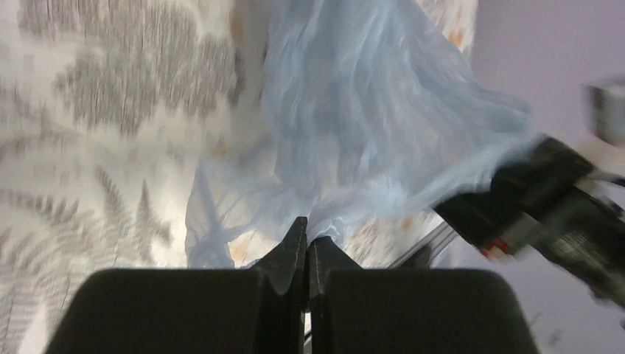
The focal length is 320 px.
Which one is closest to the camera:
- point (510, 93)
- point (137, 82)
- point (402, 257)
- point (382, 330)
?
point (382, 330)

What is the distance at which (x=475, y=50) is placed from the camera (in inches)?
24.97

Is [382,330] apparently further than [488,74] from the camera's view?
No

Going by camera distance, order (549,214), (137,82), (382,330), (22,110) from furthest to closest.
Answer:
1. (549,214)
2. (137,82)
3. (22,110)
4. (382,330)

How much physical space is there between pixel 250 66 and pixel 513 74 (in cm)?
60.7

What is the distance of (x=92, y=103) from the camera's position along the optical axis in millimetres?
175

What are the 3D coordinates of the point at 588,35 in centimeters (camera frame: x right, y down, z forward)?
(47.9, -25.3, 54.8)

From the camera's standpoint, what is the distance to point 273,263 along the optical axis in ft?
0.29

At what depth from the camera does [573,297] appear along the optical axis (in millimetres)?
659

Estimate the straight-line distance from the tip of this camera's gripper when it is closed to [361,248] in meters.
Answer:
0.29

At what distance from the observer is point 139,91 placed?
0.627ft

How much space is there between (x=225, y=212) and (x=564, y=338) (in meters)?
0.82

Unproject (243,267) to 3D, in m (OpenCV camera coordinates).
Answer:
(-0.062, 0.076, 0.276)

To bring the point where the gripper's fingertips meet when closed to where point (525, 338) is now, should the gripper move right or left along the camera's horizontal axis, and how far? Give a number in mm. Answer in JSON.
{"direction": "right", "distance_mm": 23}

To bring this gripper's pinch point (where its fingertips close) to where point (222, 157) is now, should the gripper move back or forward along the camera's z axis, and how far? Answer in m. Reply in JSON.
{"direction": "forward", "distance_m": 0.093}

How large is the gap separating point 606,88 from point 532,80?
465 mm

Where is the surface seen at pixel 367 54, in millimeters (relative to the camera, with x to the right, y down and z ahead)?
(42, -99, 248)

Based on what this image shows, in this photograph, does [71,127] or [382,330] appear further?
[71,127]

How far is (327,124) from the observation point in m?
0.25

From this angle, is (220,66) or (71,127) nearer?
(71,127)

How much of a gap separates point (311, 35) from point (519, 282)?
0.75 meters

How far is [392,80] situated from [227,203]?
16.3cm

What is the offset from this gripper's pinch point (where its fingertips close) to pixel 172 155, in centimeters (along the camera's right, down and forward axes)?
(-9.3, -3.6, 6.4)

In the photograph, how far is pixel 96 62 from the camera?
173 mm

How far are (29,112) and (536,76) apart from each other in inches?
29.52

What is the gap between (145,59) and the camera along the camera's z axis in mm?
190

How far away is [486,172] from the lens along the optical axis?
25.3 cm
